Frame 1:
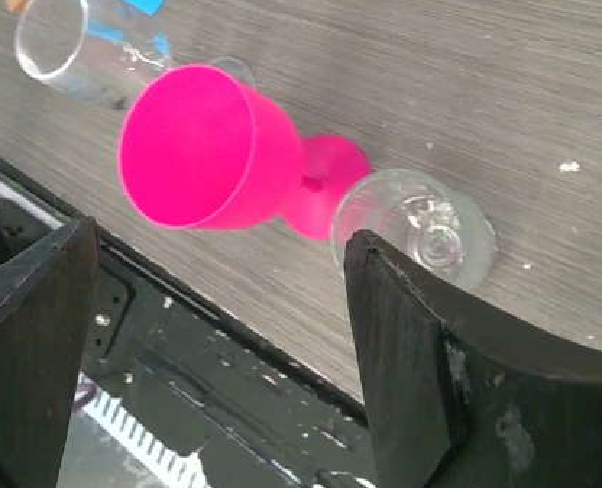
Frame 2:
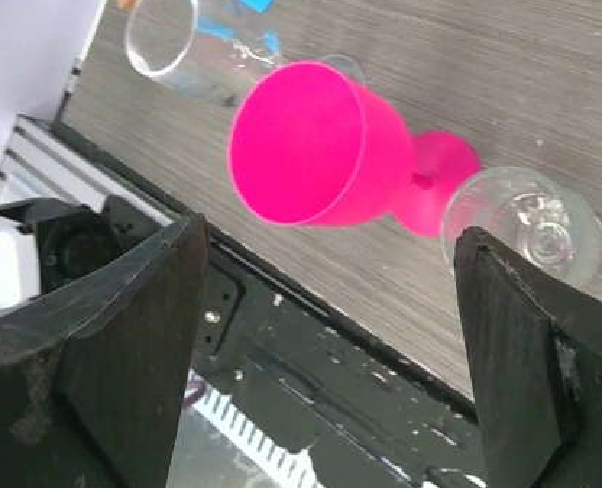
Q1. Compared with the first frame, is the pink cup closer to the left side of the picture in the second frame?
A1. no

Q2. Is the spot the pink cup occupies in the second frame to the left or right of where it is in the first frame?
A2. right

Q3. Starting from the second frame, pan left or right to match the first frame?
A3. right

